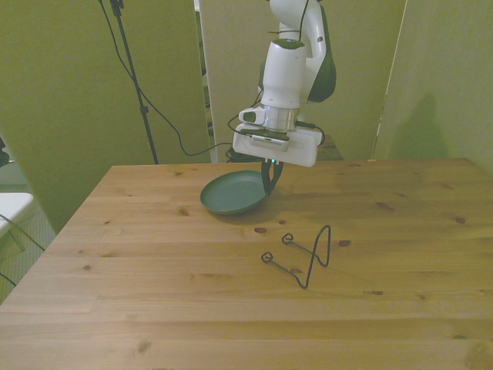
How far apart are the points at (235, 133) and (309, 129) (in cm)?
17.0
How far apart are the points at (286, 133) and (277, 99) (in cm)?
8.1
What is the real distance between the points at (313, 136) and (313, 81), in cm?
13.1
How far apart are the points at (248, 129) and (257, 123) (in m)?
0.035
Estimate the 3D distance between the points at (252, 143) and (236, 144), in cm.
3.9
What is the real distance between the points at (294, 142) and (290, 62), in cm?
16.8
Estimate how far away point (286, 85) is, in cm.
59.7
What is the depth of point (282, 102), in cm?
61.3
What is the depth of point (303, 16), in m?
0.728
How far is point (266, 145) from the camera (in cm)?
68.4
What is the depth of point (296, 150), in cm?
66.3
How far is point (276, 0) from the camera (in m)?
0.735
